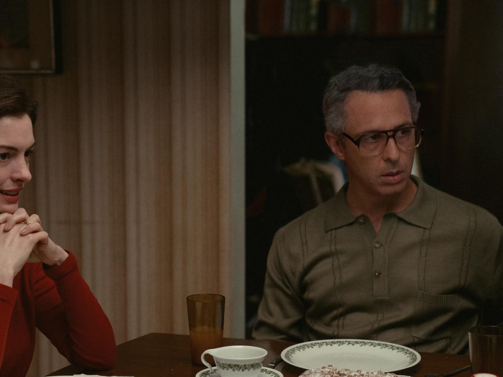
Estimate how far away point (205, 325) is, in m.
3.31
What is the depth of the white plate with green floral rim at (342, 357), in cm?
334.3
